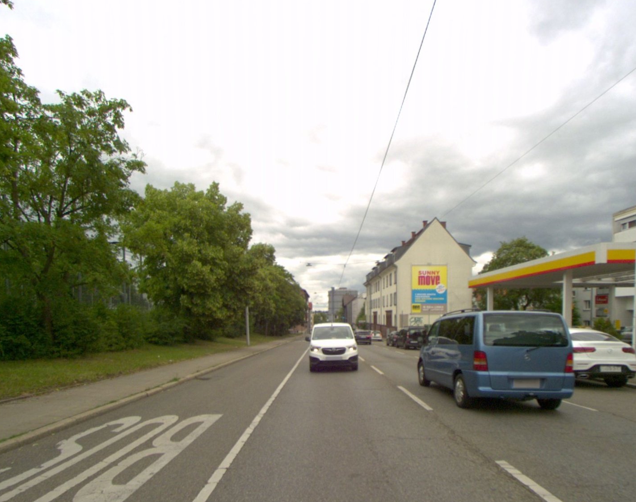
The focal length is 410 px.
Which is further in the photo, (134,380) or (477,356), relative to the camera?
(134,380)

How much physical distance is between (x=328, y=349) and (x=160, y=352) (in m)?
10.9

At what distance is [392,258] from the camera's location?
217 ft

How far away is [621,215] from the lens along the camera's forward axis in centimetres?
4372

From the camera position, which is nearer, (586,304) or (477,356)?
(477,356)

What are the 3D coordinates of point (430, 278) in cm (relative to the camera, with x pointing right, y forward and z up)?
(1549, 5645, -401)

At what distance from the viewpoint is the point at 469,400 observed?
267 inches

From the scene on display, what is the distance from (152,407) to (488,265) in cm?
5869

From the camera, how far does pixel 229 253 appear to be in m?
27.9

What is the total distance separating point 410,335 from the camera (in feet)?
99.4

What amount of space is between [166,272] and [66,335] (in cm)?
1231

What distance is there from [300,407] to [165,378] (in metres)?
6.50

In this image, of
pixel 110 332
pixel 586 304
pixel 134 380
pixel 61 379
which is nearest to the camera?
pixel 61 379

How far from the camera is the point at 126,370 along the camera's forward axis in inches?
531

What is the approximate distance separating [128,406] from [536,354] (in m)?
8.14

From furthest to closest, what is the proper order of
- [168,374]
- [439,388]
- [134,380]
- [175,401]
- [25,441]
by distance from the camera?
[168,374], [134,380], [175,401], [439,388], [25,441]

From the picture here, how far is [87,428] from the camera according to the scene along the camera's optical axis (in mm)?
6857

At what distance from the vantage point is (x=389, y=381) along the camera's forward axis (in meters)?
12.5

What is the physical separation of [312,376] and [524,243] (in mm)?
49705

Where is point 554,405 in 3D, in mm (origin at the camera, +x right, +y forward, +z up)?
(3521, 5693, -2273)

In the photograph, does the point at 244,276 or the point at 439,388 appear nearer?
the point at 439,388

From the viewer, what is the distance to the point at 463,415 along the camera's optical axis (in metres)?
7.56

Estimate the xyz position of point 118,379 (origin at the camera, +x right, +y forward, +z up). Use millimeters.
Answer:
(-6267, 12253, -4007)
